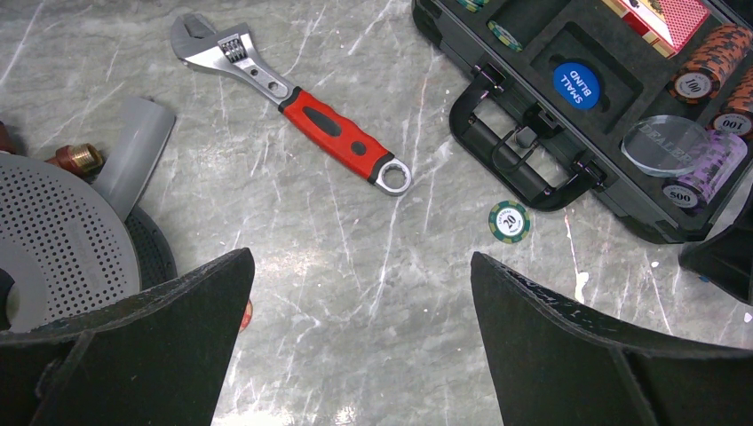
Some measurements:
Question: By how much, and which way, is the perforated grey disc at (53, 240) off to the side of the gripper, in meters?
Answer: 0.205 left

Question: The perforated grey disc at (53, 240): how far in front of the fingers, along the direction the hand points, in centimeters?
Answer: 6.1

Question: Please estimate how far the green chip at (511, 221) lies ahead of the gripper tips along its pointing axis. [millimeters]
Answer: 142

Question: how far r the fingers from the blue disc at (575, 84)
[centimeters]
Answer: 31.0

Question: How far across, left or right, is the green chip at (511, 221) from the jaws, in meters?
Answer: 0.131 right

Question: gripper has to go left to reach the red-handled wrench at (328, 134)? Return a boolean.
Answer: true

